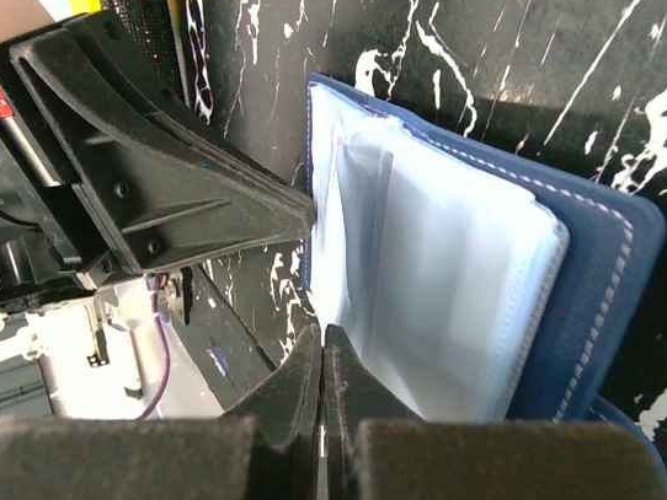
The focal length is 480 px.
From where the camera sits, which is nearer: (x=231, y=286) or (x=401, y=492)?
(x=401, y=492)

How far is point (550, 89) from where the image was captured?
0.124 meters

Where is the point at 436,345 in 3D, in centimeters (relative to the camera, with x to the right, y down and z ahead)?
(3.1, 2.9, 14.5)

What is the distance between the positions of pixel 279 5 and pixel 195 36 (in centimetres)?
10.3

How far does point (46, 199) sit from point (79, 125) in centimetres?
3.2

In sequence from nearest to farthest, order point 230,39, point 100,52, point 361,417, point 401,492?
point 401,492 < point 361,417 < point 100,52 < point 230,39

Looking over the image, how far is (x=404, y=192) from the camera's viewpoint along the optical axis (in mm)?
146

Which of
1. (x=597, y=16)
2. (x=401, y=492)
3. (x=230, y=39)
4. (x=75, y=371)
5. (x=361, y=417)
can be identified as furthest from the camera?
(x=75, y=371)

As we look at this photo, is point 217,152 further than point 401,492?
Yes

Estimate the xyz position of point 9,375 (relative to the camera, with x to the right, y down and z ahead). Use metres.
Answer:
(-1.763, 0.681, 2.550)

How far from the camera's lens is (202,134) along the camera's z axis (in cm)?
20.2

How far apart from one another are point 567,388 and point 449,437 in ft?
0.298

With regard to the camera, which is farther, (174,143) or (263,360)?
(263,360)

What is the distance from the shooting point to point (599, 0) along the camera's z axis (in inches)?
4.34

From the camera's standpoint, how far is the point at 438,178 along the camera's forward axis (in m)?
0.132

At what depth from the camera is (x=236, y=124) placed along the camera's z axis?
0.275 meters

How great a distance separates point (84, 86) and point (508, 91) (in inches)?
5.67

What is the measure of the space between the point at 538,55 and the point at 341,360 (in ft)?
0.299

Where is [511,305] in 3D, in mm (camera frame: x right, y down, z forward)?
(44, 14, 118)

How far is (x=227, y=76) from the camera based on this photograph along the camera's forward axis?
272 mm

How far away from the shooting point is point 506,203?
0.115 m

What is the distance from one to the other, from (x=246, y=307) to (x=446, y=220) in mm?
220

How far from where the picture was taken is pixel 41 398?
2475mm
